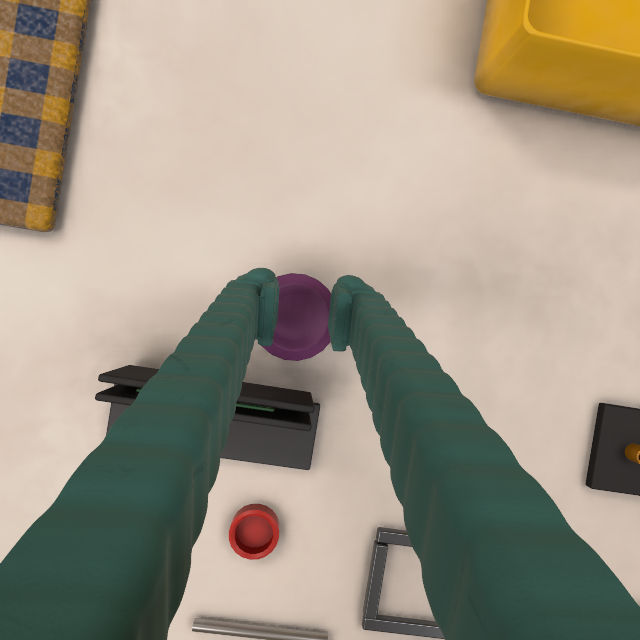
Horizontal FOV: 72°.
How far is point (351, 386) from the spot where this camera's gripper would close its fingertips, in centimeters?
12.4

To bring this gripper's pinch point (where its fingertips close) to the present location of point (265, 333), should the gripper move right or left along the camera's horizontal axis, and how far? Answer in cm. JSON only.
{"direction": "left", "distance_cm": 2.3}

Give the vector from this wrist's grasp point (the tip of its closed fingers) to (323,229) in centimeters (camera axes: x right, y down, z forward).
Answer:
(1.4, -7.3, 9.2)

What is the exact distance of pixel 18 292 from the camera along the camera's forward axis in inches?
14.90

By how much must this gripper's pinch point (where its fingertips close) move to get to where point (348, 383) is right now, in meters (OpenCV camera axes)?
(0.037, 0.066, 0.095)

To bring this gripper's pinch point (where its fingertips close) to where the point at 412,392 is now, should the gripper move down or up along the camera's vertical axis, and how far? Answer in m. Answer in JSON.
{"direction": "down", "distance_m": 0.031}

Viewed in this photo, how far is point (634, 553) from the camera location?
1.372 feet

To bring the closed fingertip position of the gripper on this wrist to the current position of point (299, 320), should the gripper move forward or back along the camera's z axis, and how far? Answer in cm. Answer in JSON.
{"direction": "forward", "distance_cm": 4.0}

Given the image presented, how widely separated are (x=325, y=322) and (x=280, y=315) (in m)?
0.036

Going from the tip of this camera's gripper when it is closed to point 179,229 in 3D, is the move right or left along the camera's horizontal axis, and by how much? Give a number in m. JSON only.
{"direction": "left", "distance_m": 0.113}

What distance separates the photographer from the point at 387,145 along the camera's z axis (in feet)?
1.303

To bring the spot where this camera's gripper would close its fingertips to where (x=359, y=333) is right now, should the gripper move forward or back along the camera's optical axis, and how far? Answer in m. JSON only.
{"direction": "back", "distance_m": 0.070}

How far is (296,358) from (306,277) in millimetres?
64

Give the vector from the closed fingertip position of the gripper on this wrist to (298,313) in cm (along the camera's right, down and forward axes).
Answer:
(-0.6, 0.3, 4.0)

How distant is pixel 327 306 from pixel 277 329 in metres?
0.043

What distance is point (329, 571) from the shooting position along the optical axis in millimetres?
399

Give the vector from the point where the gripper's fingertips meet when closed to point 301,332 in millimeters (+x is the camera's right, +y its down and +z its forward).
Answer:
(-4, 18, 40)

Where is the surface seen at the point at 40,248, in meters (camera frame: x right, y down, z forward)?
(-0.242, -0.062, 0.379)

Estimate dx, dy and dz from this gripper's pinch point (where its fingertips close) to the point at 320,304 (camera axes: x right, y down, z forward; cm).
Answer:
(1.1, -0.4, 3.9)

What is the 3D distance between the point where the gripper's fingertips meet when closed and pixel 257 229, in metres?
0.123
